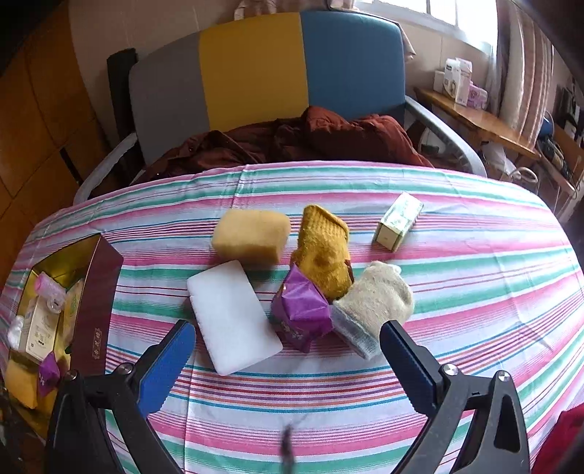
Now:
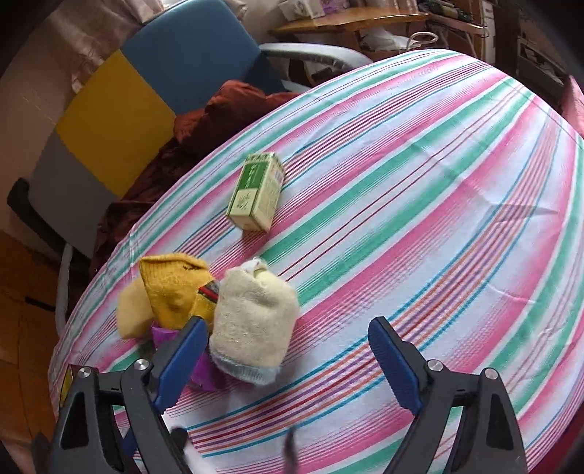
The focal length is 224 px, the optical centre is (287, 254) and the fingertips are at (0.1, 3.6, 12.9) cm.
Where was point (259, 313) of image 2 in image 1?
[399, 303]
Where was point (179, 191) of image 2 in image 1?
[315, 171]
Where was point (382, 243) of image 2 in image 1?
[459, 305]
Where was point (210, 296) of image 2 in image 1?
[349, 271]
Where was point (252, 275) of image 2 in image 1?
[398, 276]
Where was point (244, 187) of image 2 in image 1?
[398, 213]
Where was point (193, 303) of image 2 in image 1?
[338, 268]
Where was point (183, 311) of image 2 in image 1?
[325, 269]
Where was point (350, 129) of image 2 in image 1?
[464, 221]
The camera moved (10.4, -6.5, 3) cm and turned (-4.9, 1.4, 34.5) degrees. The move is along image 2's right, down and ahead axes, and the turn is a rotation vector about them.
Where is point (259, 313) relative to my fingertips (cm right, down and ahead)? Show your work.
In image 1: (399, 303)
Lens distortion: too large to triangulate
Estimated depth ≈ 13.2 cm
Right of the camera = (x - centre x) × depth / focal length = (259 - 287) × 13.2 / 224 = -1.6 cm
Down from the camera = (y - centre y) × depth / focal length = (313 - 254) × 13.2 / 224 = 3.5 cm
From the fingertips = (right, down, depth) - fingertips = (-1.6, 3.5, 13.2) - (0.1, 3.6, 12.9) = (-1.7, -0.1, 0.3) cm
Would the fingertips close on that exact spot? yes
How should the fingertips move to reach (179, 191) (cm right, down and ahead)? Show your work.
In image 1: (315, 171)
Lens distortion: too large to triangulate
Estimated depth ≈ 28.7 cm
Right of the camera ≈ -15.4 cm
Down from the camera ≈ -9.0 cm
From the fingertips = (right, down, depth) - fingertips = (-15.4, -9.0, 28.7) - (0.1, 3.6, 12.9) = (-15.5, -12.6, 15.8) cm
Would the fingertips close on that exact spot? no
